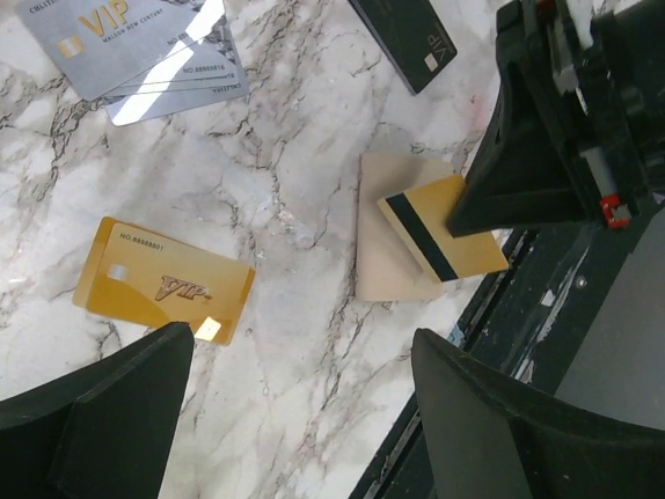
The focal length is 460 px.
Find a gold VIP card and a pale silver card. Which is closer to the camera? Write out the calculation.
Gold VIP card: at (153, 280), depth ~ 27.2 cm
Pale silver card: at (101, 41), depth ~ 24.7 cm
Compare the depths: 24.7 < 27.2
Closer: pale silver card
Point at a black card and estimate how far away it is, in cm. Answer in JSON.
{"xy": [408, 28], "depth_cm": 32.7}
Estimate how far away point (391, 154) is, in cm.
32.8
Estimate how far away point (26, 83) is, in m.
0.234
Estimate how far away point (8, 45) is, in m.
0.229
